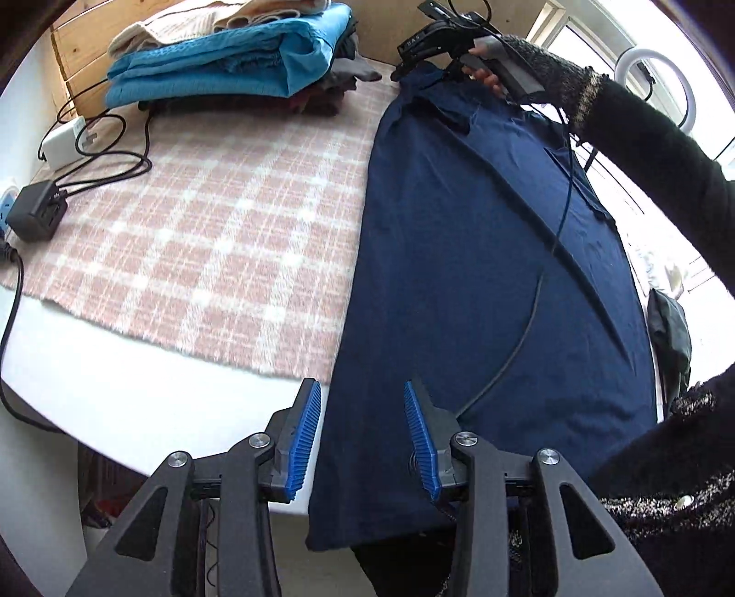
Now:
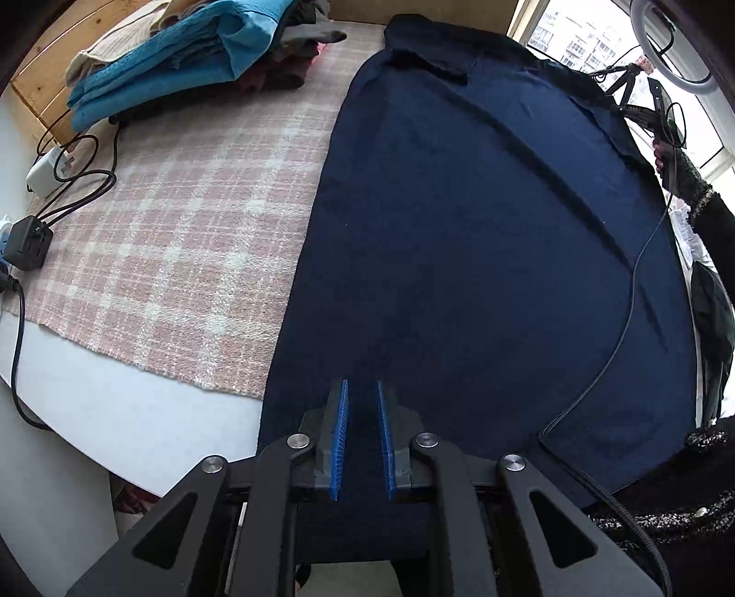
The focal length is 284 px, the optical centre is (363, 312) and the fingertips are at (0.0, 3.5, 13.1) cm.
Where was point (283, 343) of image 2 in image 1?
[346, 336]
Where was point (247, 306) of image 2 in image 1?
[306, 300]
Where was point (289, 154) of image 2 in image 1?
[331, 176]
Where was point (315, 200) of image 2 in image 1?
[362, 220]
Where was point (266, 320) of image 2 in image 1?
[324, 314]
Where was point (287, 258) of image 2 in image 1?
[339, 263]
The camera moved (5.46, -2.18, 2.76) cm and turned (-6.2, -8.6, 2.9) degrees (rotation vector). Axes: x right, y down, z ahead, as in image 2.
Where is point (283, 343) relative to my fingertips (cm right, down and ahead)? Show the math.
In image 1: (346, 336)
Lens distortion: small
Corrected for the turn = (346, 336) rotated by (6.2, 8.6, -2.9) degrees = (389, 305)
Parallax in x = 389 - 283 = 106 px
Pixels from centre = 389 - 363 = 26 px
Depth = (focal length * move right - pixels from centre * move ahead) / parallax = (284 * 5.46 - 26 * 2.76) / 106 = (1550.64 - 71.76) / 106 = 1478.88 / 106 = 14.0 cm
Right of the camera ≈ -4.1 cm
Down from the camera ≈ 1.6 cm
From the fingertips = (right, down, depth) - fingertips = (-4.1, 1.6, 14.0) - (0.0, 3.5, 13.1) = (-4.1, -1.9, 0.9) cm
Between the fingers? maybe
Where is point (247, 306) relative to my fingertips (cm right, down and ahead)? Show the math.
In image 1: (306, 300)
Lens distortion: small
Corrected for the turn = (306, 300) rotated by (6.2, 8.6, -2.9) degrees = (348, 271)
Parallax in x = 348 - 247 = 101 px
Pixels from centre = 348 - 363 = -15 px
Depth = (focal length * move right - pixels from centre * move ahead) / parallax = (284 * 5.46 - (-15) * 2.76) / 101 = (1550.64 - (-41.4)) / 101 = 1592.04 / 101 = 15.8 cm
Right of the camera ≈ -6.8 cm
Down from the camera ≈ -0.4 cm
From the fingertips = (right, down, depth) - fingertips = (-6.8, -0.4, 15.8) - (0.0, 3.5, 13.1) = (-6.8, -3.9, 2.7) cm
Between the fingers? no
